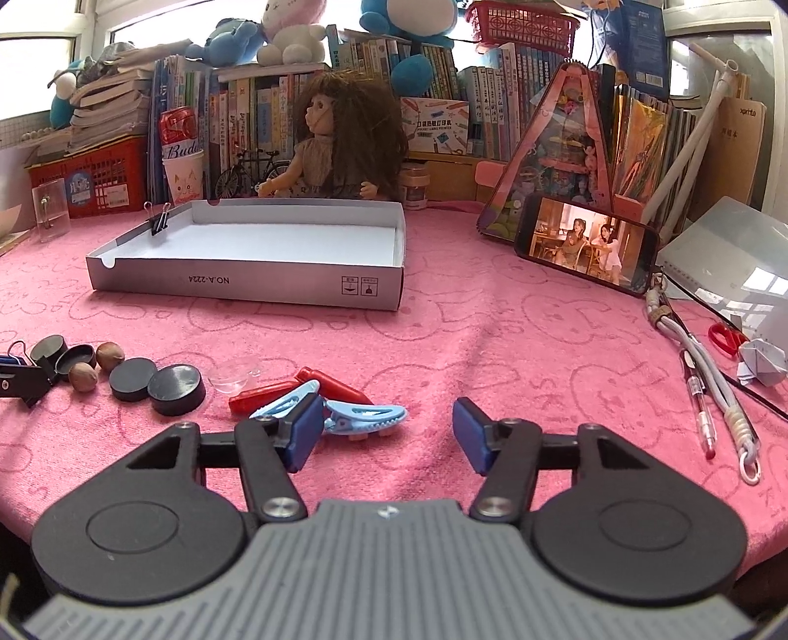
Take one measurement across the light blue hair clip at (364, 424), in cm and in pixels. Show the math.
Real size ≈ 1.6 cm
Edge pixels: (363, 438), (366, 404)
Apparent size = √((366 - 363)² + (438 - 404)²) = 34 px
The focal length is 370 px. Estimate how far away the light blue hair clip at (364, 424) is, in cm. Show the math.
Depth = focal length × real size / apparent size = 370 × 1.6 / 34 = 17.4 cm
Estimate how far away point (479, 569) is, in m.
0.04
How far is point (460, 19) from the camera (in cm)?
57.7
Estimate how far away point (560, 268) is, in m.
0.39
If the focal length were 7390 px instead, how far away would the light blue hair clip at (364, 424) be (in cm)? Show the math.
Depth = focal length × real size / apparent size = 7390 × 1.6 / 34 = 347.8 cm
